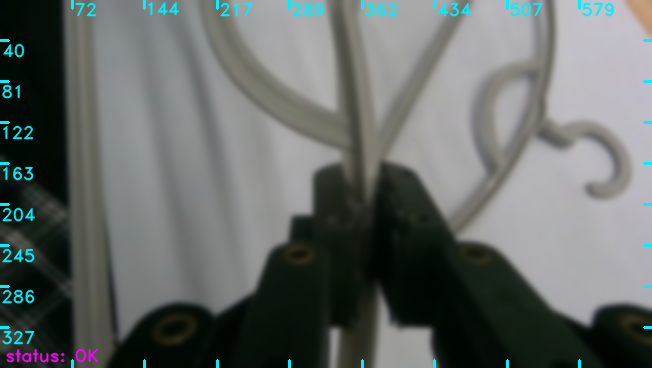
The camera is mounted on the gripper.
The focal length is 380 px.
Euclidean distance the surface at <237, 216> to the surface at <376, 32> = 191 millimetres.
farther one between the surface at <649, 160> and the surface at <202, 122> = The surface at <649, 160>.
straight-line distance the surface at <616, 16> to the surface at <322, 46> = 300 millimetres.
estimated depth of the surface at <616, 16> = 366 millimetres.
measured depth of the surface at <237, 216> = 241 millimetres.
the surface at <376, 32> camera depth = 312 millimetres.
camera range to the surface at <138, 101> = 258 millimetres.
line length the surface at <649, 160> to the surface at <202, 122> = 357 millimetres.
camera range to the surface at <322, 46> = 299 millimetres.
